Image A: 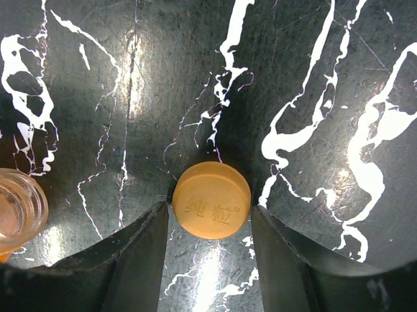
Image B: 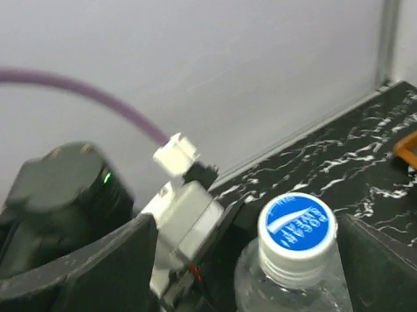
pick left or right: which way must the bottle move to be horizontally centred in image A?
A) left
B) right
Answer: B
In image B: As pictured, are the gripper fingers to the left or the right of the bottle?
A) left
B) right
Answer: A
